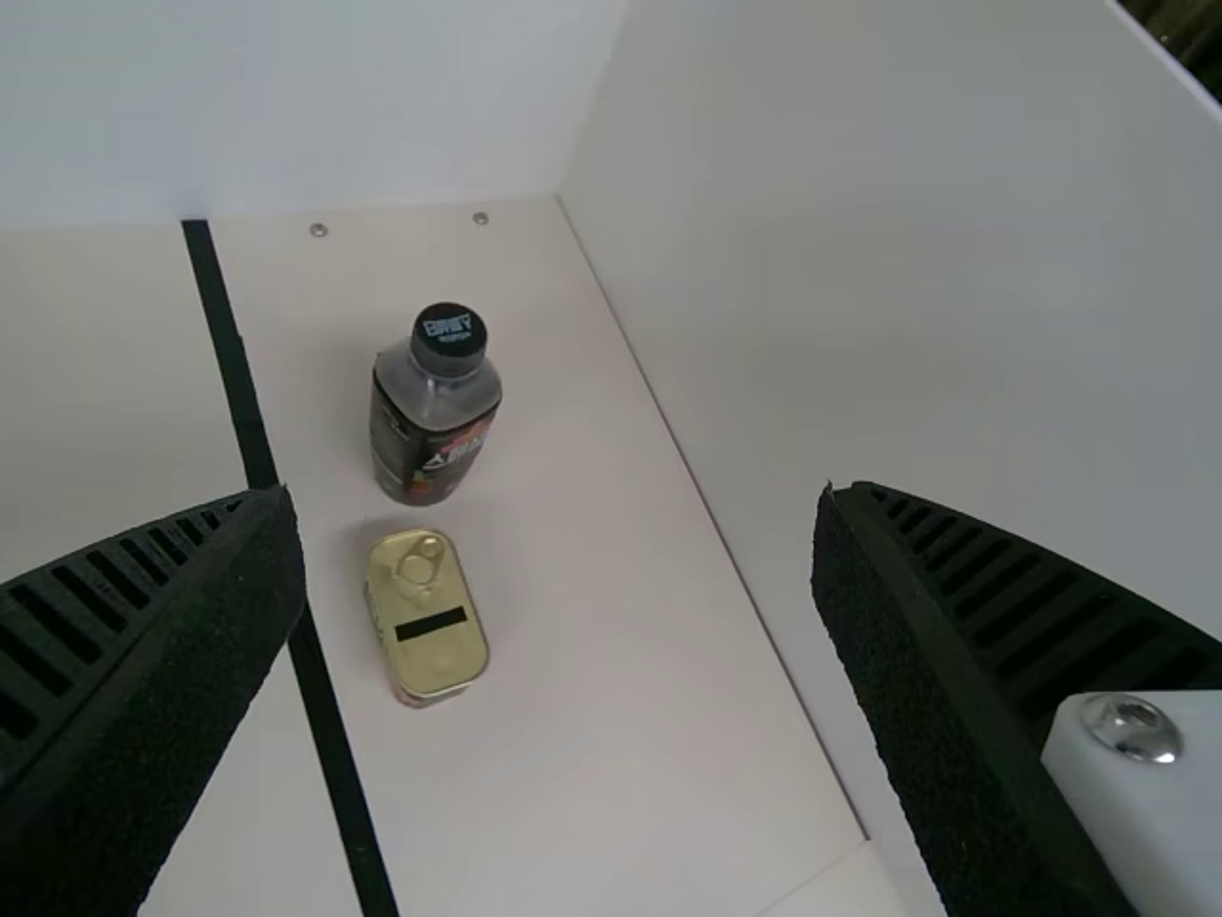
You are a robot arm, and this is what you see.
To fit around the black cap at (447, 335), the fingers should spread 39 millimeters.
